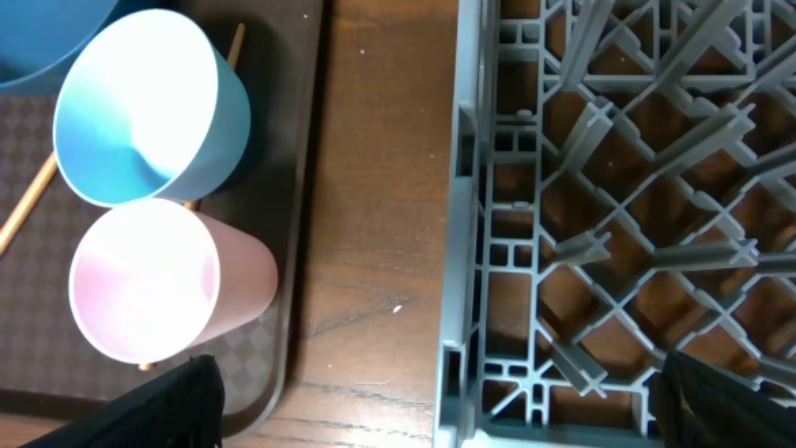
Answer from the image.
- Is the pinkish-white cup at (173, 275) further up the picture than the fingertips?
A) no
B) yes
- B
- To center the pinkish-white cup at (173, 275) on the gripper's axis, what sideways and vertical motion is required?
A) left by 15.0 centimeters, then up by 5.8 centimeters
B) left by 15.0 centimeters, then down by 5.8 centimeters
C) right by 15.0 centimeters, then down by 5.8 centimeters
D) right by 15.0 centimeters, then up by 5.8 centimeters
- B
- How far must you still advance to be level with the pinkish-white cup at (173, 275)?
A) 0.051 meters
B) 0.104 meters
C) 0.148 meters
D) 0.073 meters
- C
